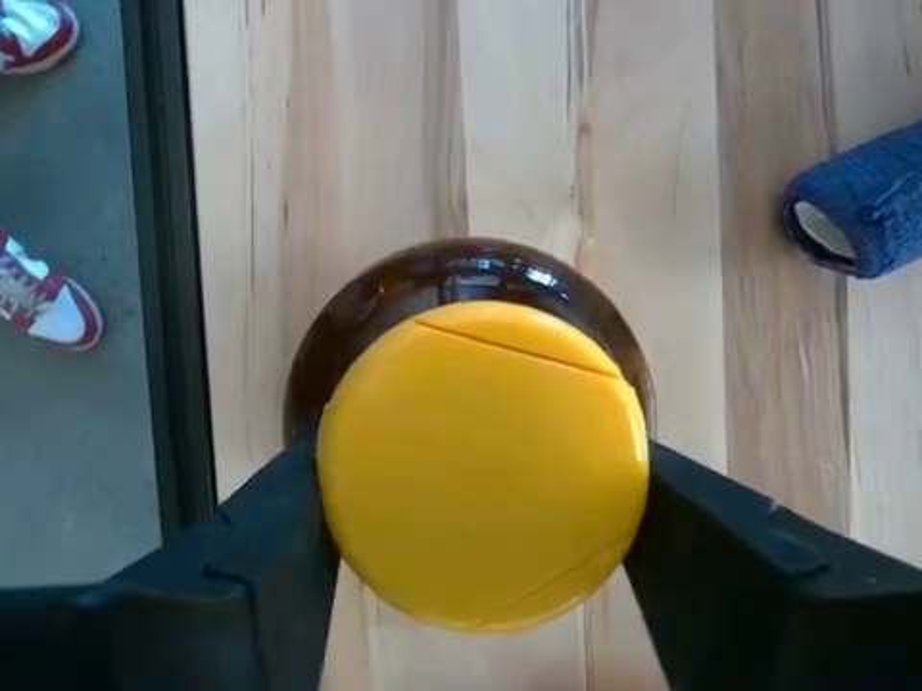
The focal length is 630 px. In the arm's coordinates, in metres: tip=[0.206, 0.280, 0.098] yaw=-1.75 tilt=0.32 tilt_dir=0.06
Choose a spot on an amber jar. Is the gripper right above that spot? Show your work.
Amber jar: pixel (471, 452)
Going straight down, the gripper lands at: (483, 457)
Gap right in the image: about -0.002 m
Gap up in the image: about 0.006 m
Image right, in the arm's axes = (cos(yaw), sin(yaw)) = (cos(-1.75), sin(-1.75)) = (-0.178, -0.984)
Image up, in the arm's axes = (-sin(yaw), cos(yaw)) = (0.984, -0.178)
Move = gap right * image right + gap up * image up = -0.002 * (-0.178, -0.984) + 0.006 * (0.984, -0.178) = (0.006, 0.001) m
Goal = tip + move = (0.206, 0.280) + (0.006, 0.001) = (0.212, 0.281) m
Length of the move = sqrt(0.006^2 + 0.001^2) = 0.006 m
Lined up (within 0.02 m)? 0.006 < 0.02, so yes
